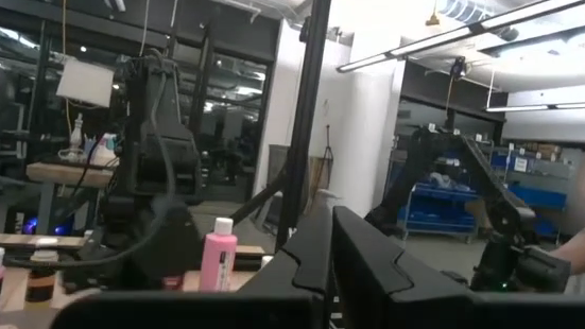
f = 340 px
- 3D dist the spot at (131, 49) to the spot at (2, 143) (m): 1.63
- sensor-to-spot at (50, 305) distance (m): 0.53
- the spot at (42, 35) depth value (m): 3.70
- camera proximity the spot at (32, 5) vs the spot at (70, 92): spot at (70, 92)
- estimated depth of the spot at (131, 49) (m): 4.00
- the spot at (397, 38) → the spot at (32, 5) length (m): 3.91
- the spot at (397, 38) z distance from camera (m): 3.77
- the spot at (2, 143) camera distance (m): 3.64
